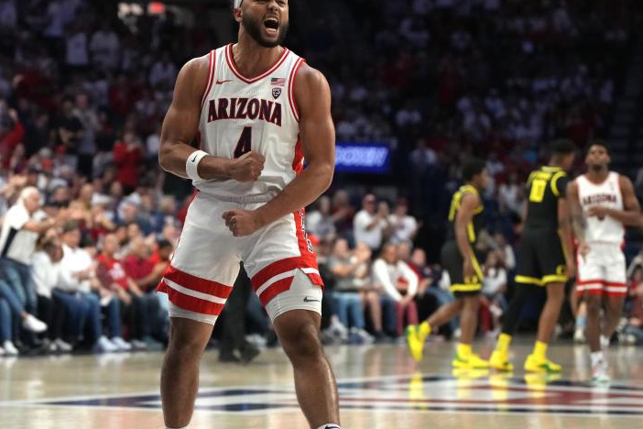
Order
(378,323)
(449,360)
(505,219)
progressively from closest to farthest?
(449,360), (378,323), (505,219)

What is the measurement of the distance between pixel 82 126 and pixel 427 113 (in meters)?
8.45

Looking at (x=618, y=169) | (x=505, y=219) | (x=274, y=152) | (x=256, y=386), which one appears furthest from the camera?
(x=618, y=169)

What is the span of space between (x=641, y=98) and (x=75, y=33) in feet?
38.6

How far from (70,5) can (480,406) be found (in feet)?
54.5

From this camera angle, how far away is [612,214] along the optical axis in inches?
441

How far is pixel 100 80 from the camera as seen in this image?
22.8m

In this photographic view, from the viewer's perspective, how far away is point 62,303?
15.2 meters

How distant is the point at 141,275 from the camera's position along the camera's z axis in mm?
16515

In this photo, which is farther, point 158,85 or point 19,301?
point 158,85

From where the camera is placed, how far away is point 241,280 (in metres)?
12.3

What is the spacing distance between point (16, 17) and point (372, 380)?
14013 mm

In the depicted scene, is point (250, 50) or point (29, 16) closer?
point (250, 50)

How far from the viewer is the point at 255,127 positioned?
5.12m

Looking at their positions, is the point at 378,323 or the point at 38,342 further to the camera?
the point at 378,323

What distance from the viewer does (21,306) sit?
1451 centimetres

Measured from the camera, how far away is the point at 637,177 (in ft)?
81.5

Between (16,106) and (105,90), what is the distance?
98.2 inches

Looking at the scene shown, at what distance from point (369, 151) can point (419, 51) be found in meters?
4.70

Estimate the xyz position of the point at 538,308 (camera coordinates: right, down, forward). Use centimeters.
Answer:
(341, 148, 2071)

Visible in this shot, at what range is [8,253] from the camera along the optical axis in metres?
14.6

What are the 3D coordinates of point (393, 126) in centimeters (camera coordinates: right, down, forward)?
(142, -172, 2592)

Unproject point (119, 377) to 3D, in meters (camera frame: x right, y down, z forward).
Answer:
(-1.75, 1.41, 11.29)
